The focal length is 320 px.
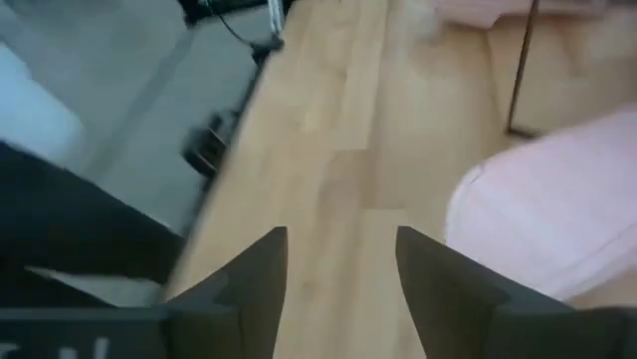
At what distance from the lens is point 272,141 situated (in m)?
0.441

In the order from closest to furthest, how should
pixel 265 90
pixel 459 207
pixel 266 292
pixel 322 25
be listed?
pixel 266 292, pixel 459 207, pixel 265 90, pixel 322 25

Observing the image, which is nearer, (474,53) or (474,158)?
(474,158)

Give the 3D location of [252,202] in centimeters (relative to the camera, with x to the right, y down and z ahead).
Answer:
(-7.6, 2.6, 38.8)

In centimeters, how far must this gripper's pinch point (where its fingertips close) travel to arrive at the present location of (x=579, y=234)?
18.0

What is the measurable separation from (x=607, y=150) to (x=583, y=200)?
5.7cm

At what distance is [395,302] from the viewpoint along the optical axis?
0.894ft

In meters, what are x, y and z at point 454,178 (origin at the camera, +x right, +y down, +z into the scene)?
(0.138, -0.004, 0.321)

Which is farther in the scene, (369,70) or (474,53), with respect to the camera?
(369,70)

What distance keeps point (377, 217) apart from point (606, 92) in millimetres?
260

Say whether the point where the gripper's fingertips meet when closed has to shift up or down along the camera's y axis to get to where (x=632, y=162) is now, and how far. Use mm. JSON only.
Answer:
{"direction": "up", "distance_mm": 32}

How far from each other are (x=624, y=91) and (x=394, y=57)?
255 millimetres

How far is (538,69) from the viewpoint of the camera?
363mm

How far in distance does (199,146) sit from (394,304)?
28.9 centimetres

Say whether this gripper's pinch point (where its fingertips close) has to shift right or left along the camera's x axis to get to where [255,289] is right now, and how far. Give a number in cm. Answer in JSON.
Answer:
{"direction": "left", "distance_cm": 2.3}

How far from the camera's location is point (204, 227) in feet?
1.279

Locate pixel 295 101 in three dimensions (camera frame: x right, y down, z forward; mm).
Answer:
(-30, -118, 474)

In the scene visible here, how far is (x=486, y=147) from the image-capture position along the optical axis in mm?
329

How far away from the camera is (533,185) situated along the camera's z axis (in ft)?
0.750

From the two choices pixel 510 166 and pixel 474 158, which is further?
pixel 474 158

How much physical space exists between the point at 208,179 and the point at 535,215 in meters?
0.360

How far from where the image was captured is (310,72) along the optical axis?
504mm

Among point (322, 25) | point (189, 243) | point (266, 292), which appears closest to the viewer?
point (266, 292)

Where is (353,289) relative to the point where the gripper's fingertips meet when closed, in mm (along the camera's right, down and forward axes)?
(24, 79, 181)

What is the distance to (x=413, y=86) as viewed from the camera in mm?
413

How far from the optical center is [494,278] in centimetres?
6.9

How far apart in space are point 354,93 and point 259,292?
405 millimetres
